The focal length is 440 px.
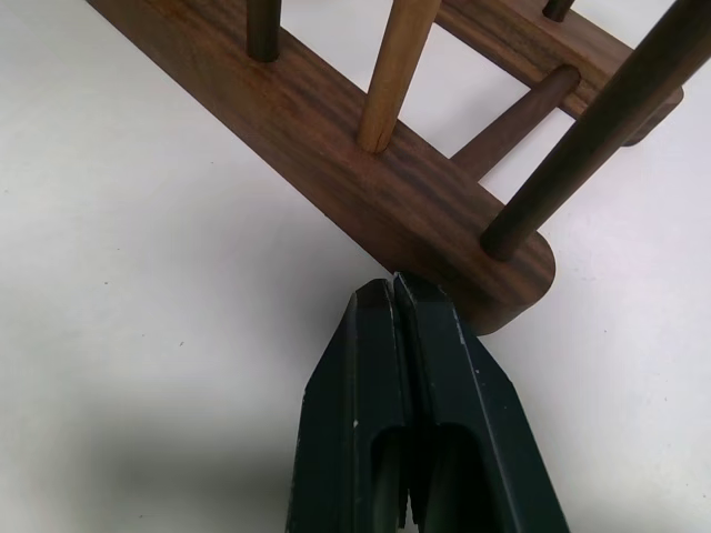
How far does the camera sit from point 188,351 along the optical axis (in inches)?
3.75

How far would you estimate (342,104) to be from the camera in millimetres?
113

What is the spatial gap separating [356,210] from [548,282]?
48 millimetres

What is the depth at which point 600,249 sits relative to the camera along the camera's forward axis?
12.8cm

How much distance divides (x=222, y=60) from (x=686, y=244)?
0.148m

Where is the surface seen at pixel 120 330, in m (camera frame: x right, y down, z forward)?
(-0.050, 0.014, 0.094)

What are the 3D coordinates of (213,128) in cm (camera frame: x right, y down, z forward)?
(-3.9, -4.0, 12.5)

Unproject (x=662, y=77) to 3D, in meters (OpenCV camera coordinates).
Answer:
(0.043, -0.026, 0.060)

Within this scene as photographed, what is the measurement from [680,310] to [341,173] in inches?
4.07

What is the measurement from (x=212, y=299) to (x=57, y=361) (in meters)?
0.033

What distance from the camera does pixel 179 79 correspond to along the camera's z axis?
132 mm

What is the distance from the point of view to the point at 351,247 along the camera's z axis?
11.2 centimetres

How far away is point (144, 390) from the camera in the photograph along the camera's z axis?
90mm

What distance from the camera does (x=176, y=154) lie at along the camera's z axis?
118mm

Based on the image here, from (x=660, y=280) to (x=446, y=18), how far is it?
0.126m

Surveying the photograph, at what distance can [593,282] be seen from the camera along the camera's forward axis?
0.397 feet

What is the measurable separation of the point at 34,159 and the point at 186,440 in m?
0.082

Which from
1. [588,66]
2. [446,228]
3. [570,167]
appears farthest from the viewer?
[588,66]

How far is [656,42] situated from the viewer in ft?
0.193

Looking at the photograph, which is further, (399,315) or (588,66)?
(588,66)

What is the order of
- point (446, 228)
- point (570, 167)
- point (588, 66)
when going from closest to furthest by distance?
point (570, 167) → point (446, 228) → point (588, 66)

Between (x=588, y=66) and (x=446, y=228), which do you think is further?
(x=588, y=66)
